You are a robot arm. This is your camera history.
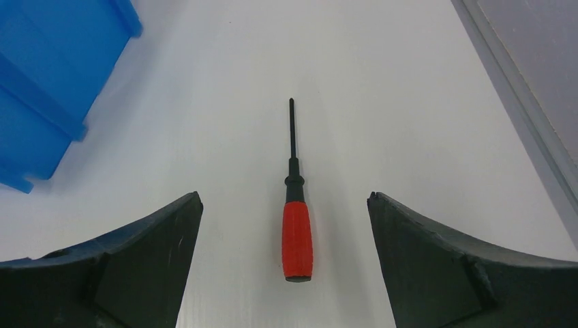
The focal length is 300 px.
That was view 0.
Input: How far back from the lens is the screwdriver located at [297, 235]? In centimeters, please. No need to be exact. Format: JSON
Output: {"result_cm": 21}
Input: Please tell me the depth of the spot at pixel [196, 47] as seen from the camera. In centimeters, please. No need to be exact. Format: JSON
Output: {"result_cm": 32}
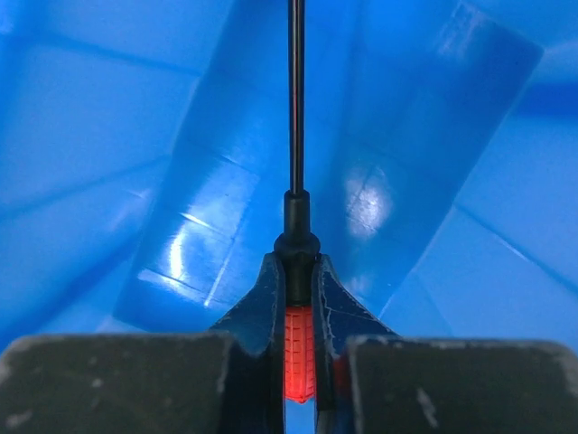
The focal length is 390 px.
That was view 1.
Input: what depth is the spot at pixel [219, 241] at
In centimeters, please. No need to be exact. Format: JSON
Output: {"result_cm": 19}
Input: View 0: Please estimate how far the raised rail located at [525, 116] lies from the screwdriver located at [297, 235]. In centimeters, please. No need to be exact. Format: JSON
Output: {"result_cm": 25}
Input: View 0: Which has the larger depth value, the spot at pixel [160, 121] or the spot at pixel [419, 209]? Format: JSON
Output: {"result": "spot at pixel [160, 121]"}
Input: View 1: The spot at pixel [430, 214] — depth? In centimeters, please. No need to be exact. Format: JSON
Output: {"result_cm": 19}
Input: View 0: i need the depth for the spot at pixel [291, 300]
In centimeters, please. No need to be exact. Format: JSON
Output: {"result_cm": 21}
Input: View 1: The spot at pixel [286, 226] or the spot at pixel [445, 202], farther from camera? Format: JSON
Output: {"result": "spot at pixel [445, 202]"}
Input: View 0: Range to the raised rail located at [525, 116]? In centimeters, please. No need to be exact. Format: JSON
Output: {"result_cm": 28}
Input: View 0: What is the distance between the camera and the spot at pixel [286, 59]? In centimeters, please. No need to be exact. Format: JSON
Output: {"result_cm": 31}
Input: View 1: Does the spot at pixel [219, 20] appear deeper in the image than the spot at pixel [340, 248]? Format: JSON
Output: {"result": false}
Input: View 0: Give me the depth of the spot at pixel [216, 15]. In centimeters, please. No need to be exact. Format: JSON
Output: {"result_cm": 34}
